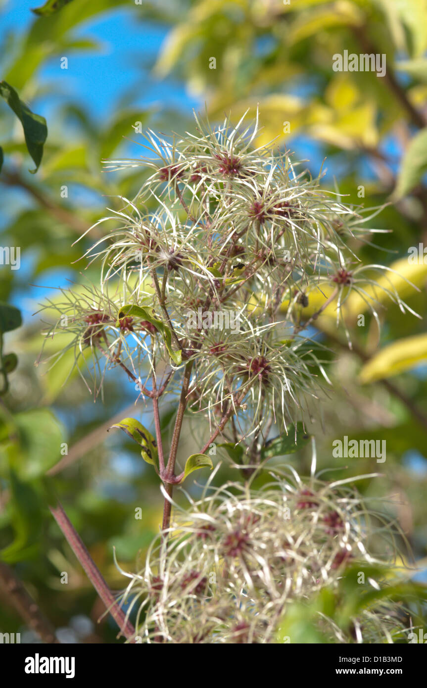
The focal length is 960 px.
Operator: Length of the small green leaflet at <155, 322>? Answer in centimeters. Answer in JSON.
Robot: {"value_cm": 2.9}
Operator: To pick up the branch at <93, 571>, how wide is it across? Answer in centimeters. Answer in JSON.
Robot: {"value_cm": 0.5}
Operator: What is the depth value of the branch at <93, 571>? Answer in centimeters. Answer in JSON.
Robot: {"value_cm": 39.5}
